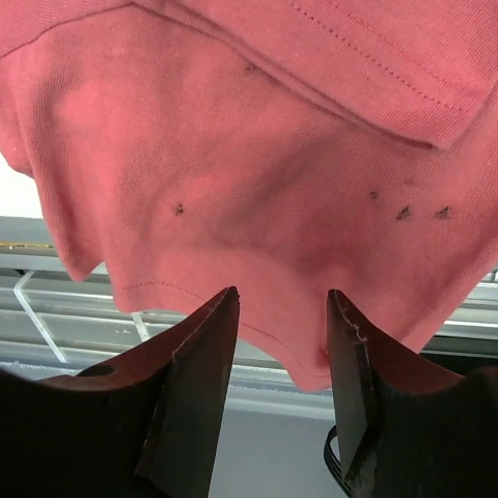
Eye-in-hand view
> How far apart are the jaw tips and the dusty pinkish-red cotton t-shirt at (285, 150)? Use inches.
It's 2.1 in.
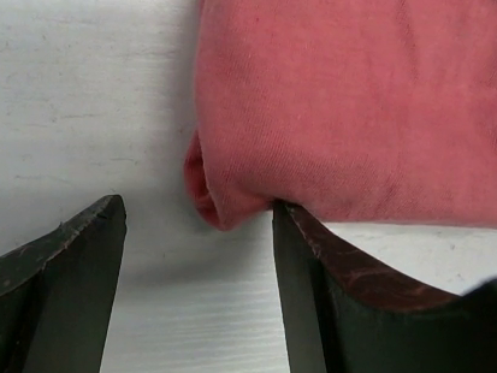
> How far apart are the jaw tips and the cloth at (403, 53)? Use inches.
It's 3.1 in.
